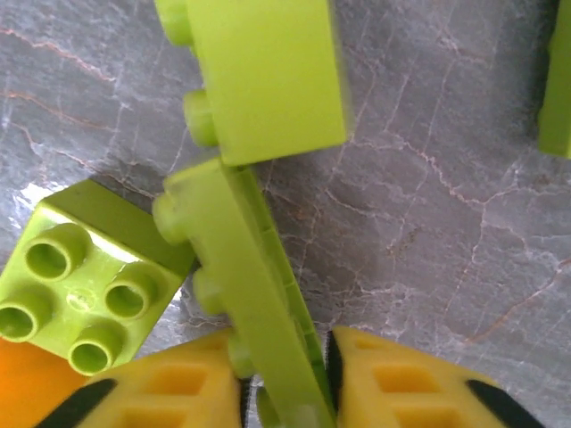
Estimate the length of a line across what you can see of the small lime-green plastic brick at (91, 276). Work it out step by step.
Actual size ≈ 3.6 cm
Endpoints: (49, 350), (132, 205)
Size in pixels = √((132 − 49)² + (350 − 205)²) = 167 px
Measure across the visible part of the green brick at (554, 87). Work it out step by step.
Actual size ≈ 2.7 cm
Endpoints: (554, 29), (554, 154)
Size in pixels = 154 − 29 = 125 px
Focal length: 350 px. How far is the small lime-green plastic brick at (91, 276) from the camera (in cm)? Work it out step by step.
Depth = focal length × actual size / size in pixels = 350 × 3.6 / 167 = 7.5 cm
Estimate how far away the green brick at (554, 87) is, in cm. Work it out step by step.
Depth = focal length × actual size / size in pixels = 350 × 2.7 / 125 = 7.6 cm
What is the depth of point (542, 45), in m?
0.079
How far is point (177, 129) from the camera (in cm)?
8.1
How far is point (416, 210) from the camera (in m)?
0.090
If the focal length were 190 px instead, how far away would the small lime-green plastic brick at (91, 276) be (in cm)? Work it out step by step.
Depth = focal length × actual size / size in pixels = 190 × 3.6 / 167 = 4.1 cm
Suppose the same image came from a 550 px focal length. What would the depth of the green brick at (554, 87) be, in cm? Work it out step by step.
Depth = focal length × actual size / size in pixels = 550 × 2.7 / 125 = 11.9 cm
